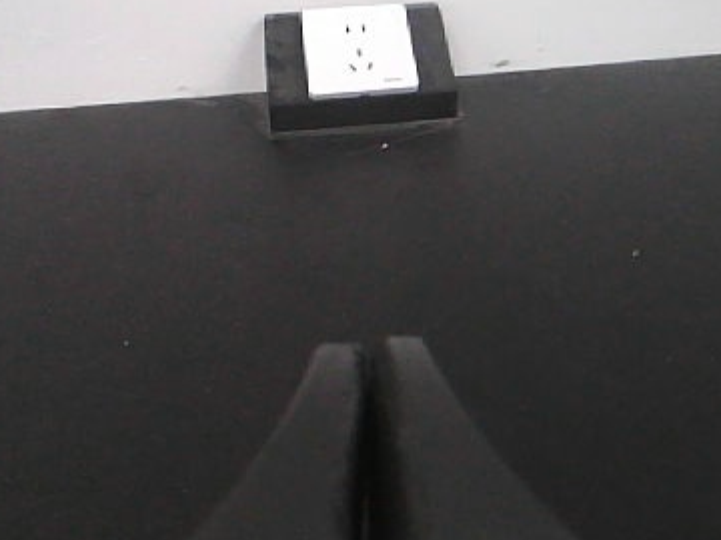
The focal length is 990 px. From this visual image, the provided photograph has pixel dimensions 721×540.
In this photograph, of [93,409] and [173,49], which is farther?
[173,49]

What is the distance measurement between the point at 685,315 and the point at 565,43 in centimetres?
37.6

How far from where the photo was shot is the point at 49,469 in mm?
458

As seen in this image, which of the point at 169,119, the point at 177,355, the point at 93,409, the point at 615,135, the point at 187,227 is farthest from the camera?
the point at 169,119

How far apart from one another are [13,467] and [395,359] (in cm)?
38.7

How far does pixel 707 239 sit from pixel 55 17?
51.8cm

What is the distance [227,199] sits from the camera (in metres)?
0.665

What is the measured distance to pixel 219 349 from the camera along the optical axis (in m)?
0.525

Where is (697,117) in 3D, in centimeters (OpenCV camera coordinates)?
(25.6, -11.6, 74.1)

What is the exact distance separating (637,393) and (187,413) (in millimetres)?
215

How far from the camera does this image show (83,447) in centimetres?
46.9

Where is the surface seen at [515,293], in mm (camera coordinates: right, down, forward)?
(87, 13, 555)

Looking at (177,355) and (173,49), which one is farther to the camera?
(173,49)

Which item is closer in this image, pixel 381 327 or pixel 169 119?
pixel 381 327

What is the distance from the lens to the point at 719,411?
0.466 metres

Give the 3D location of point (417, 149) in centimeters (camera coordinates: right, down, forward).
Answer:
(4.2, -8.9, 71.9)

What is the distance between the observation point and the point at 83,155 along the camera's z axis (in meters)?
0.734

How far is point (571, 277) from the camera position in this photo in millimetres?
566

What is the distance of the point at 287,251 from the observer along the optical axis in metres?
0.605

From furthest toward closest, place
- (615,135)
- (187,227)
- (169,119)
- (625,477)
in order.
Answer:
(169,119), (615,135), (187,227), (625,477)

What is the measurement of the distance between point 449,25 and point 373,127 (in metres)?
0.132

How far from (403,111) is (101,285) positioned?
0.282m

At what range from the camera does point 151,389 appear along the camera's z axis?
501mm
